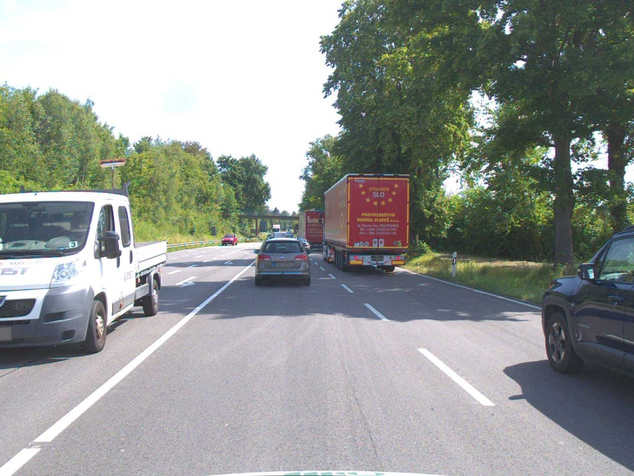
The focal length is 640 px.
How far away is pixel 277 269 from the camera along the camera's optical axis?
1901 centimetres

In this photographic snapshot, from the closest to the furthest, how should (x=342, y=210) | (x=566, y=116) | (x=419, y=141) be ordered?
(x=566, y=116)
(x=342, y=210)
(x=419, y=141)

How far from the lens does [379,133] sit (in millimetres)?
41818

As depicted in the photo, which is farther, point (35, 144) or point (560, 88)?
point (35, 144)

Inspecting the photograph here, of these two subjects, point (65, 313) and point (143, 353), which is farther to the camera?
point (143, 353)

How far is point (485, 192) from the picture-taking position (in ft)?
133

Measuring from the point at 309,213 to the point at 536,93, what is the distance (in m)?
46.0

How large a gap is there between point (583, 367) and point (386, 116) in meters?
35.0

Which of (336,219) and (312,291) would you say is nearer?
(312,291)

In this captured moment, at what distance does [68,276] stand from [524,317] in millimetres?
8686

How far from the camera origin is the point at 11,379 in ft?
22.9

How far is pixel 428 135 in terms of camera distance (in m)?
41.2

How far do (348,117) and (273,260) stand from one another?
27.0 meters

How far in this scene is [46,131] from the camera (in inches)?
2521

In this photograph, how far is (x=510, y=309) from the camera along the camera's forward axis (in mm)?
13980

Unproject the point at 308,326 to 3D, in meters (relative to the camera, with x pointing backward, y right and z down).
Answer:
(-10.93, -0.14, 1.44)

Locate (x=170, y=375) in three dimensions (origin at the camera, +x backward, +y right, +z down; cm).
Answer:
(-702, -162, 144)

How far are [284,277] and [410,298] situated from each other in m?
4.31

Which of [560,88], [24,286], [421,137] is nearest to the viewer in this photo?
[24,286]

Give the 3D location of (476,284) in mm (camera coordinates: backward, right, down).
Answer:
(-21234, 5254, 1464)

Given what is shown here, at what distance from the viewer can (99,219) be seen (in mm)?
8860

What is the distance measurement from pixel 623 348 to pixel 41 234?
26.2 feet

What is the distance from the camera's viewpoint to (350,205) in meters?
25.8
